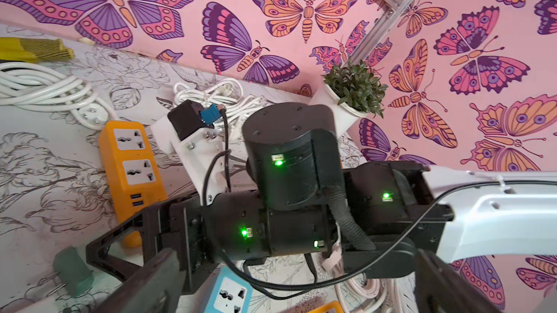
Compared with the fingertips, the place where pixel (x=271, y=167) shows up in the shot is higher.
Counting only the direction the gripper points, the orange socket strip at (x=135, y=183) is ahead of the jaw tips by 18 centimeters.
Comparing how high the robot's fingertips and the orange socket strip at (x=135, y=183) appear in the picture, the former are lower.
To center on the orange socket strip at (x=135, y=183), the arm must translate left.
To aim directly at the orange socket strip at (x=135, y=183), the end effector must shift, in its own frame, down.
